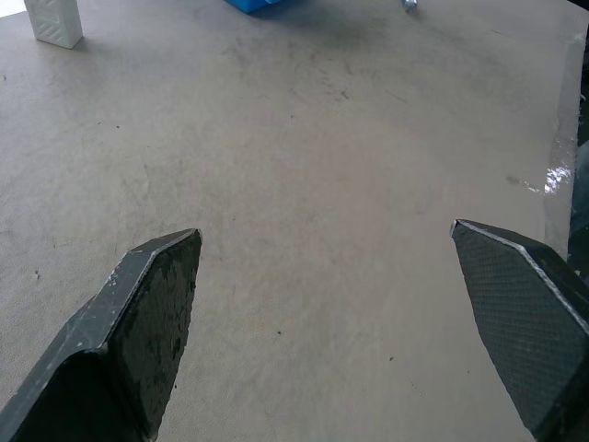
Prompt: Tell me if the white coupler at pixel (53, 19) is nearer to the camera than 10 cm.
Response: No

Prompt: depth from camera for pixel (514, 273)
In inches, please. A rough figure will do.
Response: It's 3 in away.

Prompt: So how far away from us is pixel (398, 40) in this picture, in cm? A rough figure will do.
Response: 33 cm from the camera.

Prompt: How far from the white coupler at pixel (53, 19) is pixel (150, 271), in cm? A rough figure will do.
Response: I'd say 20 cm.

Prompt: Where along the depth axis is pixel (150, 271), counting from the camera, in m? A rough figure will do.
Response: About 0.07 m.

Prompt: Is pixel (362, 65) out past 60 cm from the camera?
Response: No

